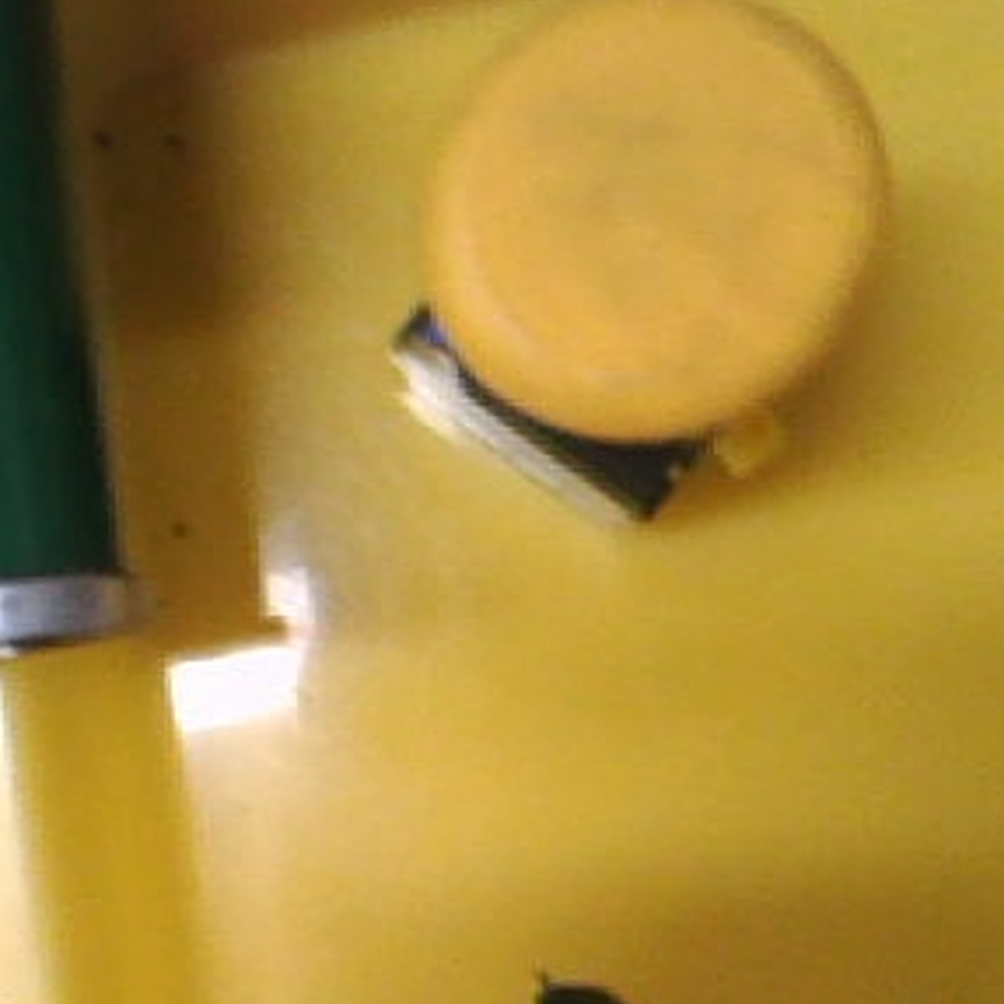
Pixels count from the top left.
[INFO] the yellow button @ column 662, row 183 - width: 3.5 cm
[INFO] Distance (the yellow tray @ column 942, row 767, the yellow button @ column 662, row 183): 9.8 cm
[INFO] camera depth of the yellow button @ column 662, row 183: 13.9 cm
